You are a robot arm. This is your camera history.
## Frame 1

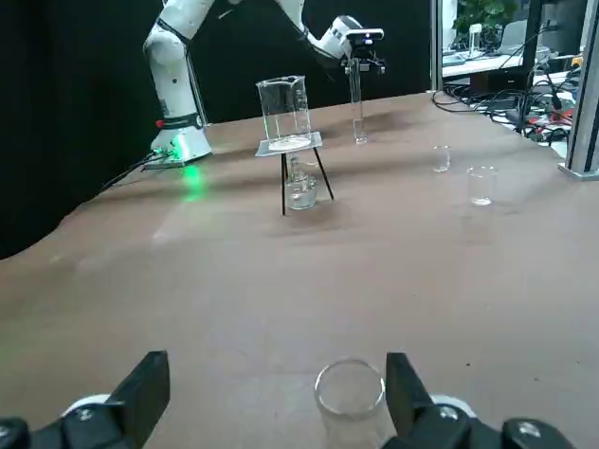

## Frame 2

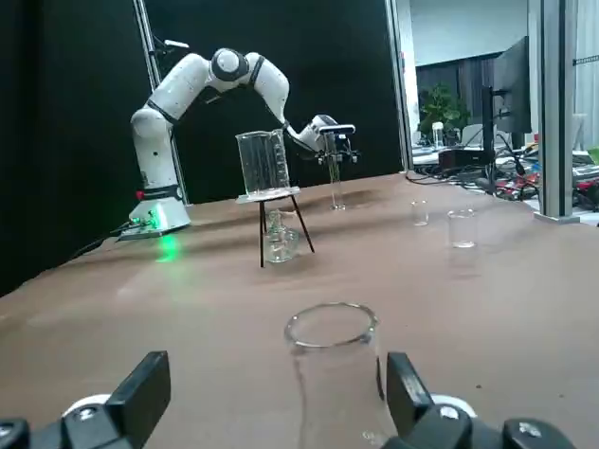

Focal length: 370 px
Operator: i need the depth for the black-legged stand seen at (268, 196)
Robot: 0.668 metres
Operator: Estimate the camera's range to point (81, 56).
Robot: 1.213 metres
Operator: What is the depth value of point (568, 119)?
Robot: 0.637 metres
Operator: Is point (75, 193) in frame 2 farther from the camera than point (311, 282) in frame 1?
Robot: Yes
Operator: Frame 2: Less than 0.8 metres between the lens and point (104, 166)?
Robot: No
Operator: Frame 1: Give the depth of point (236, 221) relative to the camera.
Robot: 0.746 metres
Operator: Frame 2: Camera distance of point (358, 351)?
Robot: 0.299 metres
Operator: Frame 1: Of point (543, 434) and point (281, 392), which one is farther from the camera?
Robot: Point (281, 392)
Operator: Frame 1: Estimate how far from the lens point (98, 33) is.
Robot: 1.142 metres
